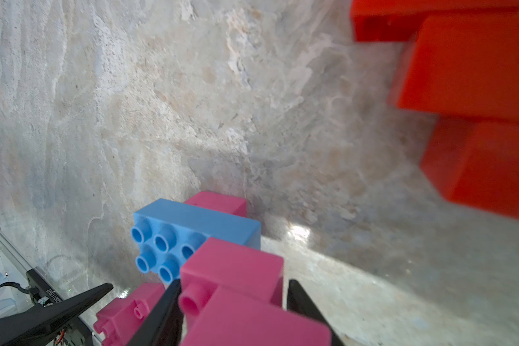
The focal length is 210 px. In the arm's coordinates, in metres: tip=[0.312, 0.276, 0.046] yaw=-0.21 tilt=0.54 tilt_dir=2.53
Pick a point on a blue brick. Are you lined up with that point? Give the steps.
Blue brick: at (174, 226)
Spot straight below the gripper: (268, 249)
Offset right in the picture ≈ -0.032 m
Offset up in the picture ≈ 0.024 m
Picture right, in the arm's axes = (cos(yaw), sin(yaw)) = (cos(-0.21), sin(-0.21)) = (0.978, -0.208)
Picture up, in the arm's axes = (-sin(yaw), cos(yaw)) = (0.208, 0.978)
Move = offset right × picture right + offset up × picture up = -0.032 × (0.978, -0.208) + 0.024 × (0.208, 0.978) = (-0.026, 0.030) m
Goal = tip + move = (0.312, 0.276) + (-0.026, 0.030) = (0.286, 0.306) m
Distance to move = √((-0.026)² + 0.030²) = 0.040 m
Lined up (within 0.02 m)? 0.040 ≥ 0.02, so no
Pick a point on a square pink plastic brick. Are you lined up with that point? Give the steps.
Square pink plastic brick: at (227, 264)
Spot straight below the gripper: (268, 249)
Offset right in the picture ≈ 0.003 m
Offset up in the picture ≈ 0.023 m, after correcting for the viewing angle (in raw pixels, the point is below the landing spot)
Picture right, in the arm's axes = (cos(yaw), sin(yaw)) = (cos(-0.21), sin(-0.21)) = (0.978, -0.208)
Picture up, in the arm's axes = (-sin(yaw), cos(yaw)) = (0.208, 0.978)
Move = offset right × picture right + offset up × picture up = 0.003 × (0.978, -0.208) + 0.023 × (0.208, 0.978) = (0.008, 0.022) m
Goal = tip + move = (0.312, 0.276) + (0.008, 0.022) = (0.320, 0.298) m
Distance to move = √(0.008² + 0.022²) = 0.023 m
Lined up (within 0.02 m)? 0.023 ≥ 0.02, so no
